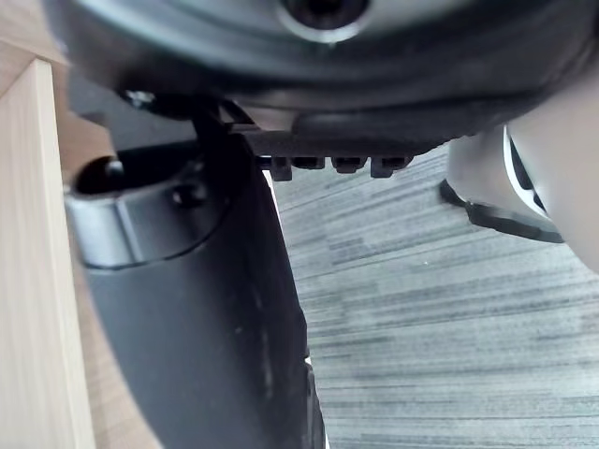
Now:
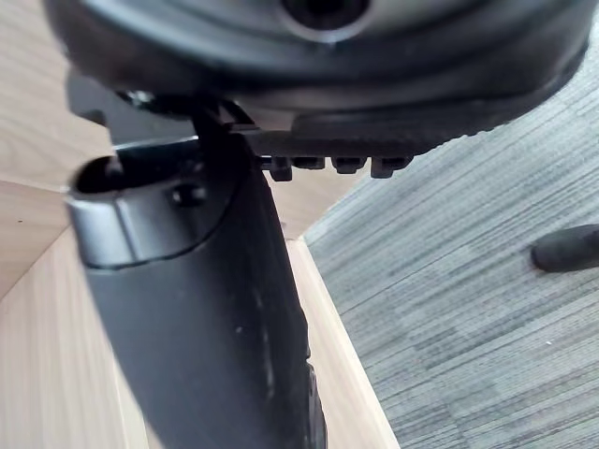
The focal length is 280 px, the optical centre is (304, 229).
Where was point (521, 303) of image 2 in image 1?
[417, 230]
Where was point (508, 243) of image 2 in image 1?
[425, 179]
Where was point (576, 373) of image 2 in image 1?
[437, 289]
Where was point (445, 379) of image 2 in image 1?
[345, 275]
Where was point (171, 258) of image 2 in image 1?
on the gripper
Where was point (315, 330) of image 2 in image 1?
hidden
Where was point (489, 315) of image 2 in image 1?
[391, 234]
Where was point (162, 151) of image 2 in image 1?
on the gripper
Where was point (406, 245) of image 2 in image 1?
hidden
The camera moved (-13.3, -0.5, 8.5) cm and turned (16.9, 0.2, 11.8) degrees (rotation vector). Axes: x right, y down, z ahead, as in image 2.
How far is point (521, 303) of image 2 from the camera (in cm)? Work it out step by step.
In image 1: (417, 230)
Lens distortion: small
Without the rotation = (417, 230) rotated by (-16.9, -0.2, -11.8) degrees = (426, 290)
Shift in x = 426 - 521 = -95 px
Pixels from centre = 426 - 304 = 122 px
Depth = (focal length * move right - pixels from centre * move ahead) / shift = (280 * (-13.3) - 122 * 8.5) / (-95) = (-3724 - 1037) / (-95) = -4761 / (-95) = 50.1 cm
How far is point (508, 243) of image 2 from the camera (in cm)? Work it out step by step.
In image 1: (425, 179)
Lens distortion: small
Without the rotation = (425, 179) rotated by (-16.9, -0.2, -11.8) degrees = (417, 239)
Shift in x = 417 - 508 = -91 px
Pixels from centre = 417 - 304 = 113 px
Depth = (focal length * move right - pixels from centre * move ahead) / shift = (280 * (-13.3) - 113 * 8.5) / (-91) = (-3724 - 960.5) / (-91) = -4684.5 / (-91) = 51.5 cm
